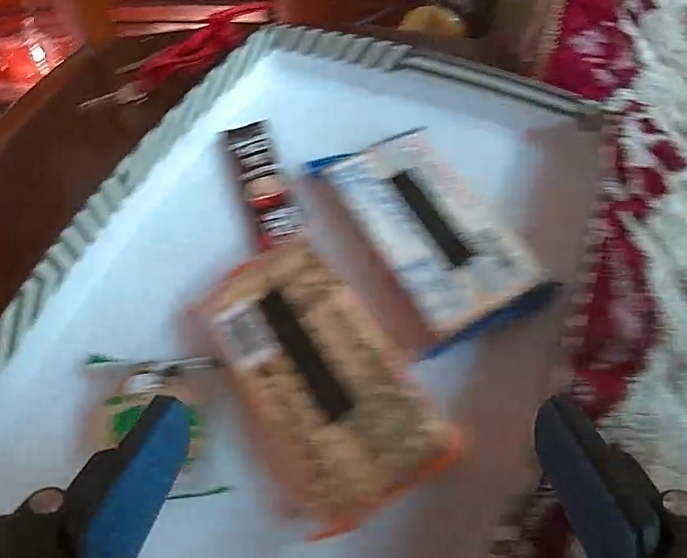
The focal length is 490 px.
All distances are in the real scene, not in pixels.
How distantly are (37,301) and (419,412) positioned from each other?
0.18m

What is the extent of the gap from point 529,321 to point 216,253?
15.0cm

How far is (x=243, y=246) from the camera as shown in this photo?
0.767 ft

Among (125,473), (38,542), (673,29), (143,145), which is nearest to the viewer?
(38,542)

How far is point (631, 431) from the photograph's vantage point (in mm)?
189

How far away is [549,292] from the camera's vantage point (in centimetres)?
19.5

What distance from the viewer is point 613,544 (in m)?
0.07

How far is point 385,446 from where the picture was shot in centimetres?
15.9

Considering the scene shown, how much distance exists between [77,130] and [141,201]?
12.8 cm

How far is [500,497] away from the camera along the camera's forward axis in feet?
0.54

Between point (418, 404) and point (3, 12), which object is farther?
point (3, 12)

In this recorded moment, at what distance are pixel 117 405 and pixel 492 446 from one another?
0.15m

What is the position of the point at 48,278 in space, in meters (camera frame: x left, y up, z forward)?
(0.141, -0.001, 0.202)

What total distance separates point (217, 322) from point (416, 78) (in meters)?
0.18

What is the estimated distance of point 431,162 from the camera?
0.23 m

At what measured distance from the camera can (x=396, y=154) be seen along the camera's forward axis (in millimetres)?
235

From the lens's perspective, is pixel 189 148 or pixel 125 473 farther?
pixel 189 148

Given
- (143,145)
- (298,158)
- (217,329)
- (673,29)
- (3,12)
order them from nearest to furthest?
(217,329) < (143,145) < (298,158) < (673,29) < (3,12)

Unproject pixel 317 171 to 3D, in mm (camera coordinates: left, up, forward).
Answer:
(13, 54, 243)

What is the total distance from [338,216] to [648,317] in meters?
0.17

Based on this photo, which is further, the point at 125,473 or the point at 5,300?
the point at 5,300

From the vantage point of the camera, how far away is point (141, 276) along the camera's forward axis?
0.23 metres

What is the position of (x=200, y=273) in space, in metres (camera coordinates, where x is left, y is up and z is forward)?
(0.069, 0.003, 0.228)
